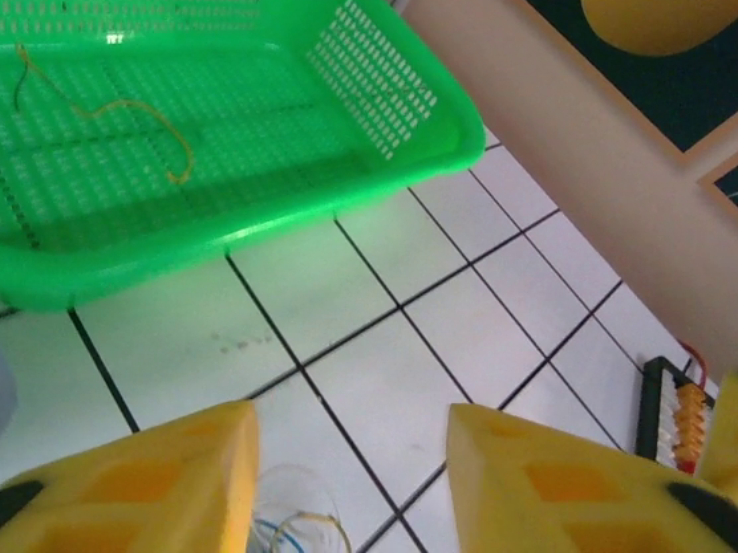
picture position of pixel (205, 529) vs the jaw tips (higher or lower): lower
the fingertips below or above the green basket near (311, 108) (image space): below
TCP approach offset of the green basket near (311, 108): 40.6 cm
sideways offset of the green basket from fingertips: 3.2 cm to the left
